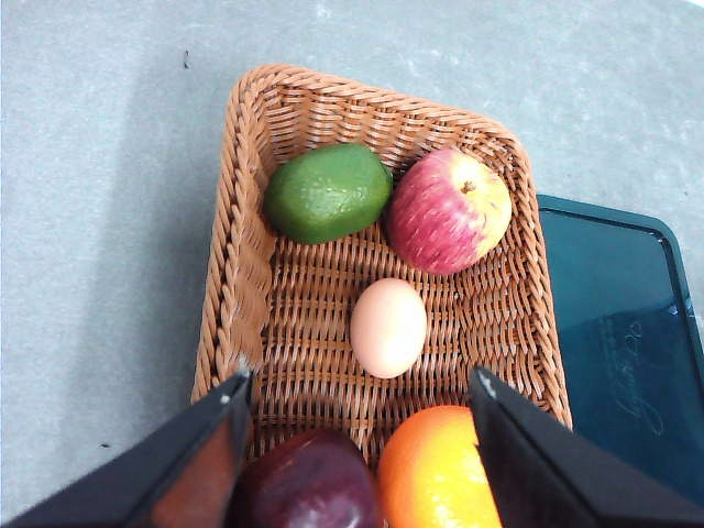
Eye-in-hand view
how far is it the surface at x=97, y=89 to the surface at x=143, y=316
15.4 cm

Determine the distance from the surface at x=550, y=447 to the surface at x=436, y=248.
20.9 cm

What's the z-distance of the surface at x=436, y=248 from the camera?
29.2 cm

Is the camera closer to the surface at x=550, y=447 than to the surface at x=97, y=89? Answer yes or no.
yes

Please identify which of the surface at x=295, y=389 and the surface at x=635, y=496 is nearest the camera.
the surface at x=635, y=496

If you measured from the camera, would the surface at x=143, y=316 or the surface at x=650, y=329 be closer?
the surface at x=143, y=316

